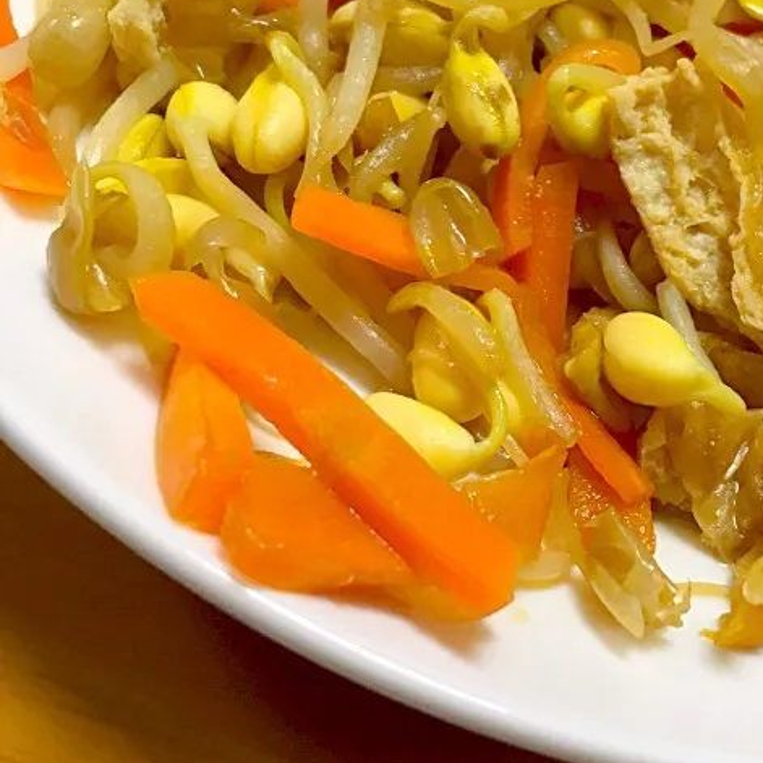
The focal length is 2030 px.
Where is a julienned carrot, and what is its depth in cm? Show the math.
Location: (337, 439)
Edges: (159, 274), (512, 595)
Size in the image = sqrt((512 - 159)^2 + (595 - 274)^2) = 477 px
Actual size ≈ 4.8 cm
Distance = focal length * actual size / size in the image = 2030 * 4.8 / 477 = 20.4 cm
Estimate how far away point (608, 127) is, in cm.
23.1
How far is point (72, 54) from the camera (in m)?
0.22
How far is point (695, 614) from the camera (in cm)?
21.1
